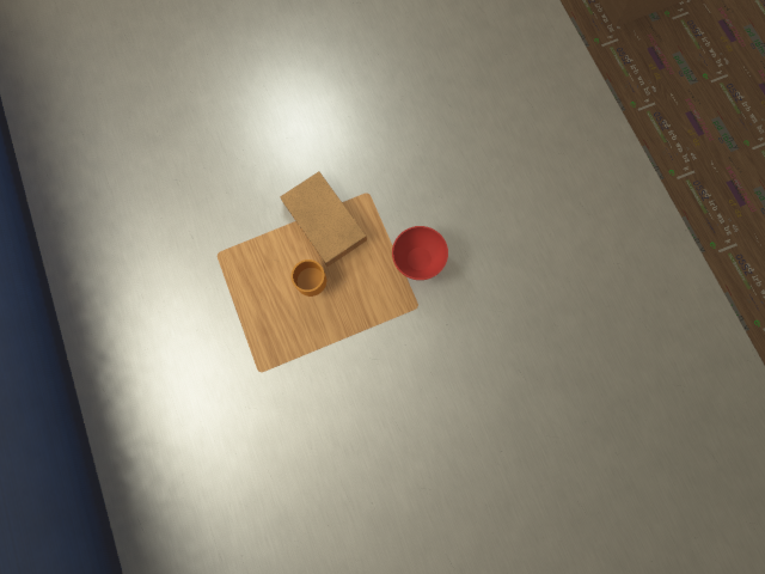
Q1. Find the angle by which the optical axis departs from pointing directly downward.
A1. 14°

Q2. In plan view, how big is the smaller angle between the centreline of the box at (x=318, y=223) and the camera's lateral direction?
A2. 55°

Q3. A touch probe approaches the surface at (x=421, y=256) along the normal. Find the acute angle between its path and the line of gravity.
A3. 0°

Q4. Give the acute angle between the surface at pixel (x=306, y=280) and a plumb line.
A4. 90°

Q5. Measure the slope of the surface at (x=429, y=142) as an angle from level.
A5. 0°

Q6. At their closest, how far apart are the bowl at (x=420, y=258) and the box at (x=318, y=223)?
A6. 57 mm

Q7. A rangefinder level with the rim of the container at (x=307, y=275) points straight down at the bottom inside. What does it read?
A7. 41 mm

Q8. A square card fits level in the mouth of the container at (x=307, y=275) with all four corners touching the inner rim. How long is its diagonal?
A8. 55 mm

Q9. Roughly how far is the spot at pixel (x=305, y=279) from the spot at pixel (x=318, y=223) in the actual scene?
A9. 110 mm

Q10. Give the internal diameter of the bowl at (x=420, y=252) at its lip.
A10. 98 mm

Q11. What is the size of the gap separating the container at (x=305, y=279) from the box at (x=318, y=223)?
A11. 11 mm

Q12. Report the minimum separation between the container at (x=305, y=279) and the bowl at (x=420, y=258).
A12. 128 mm

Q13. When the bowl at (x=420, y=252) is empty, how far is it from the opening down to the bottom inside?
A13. 42 mm

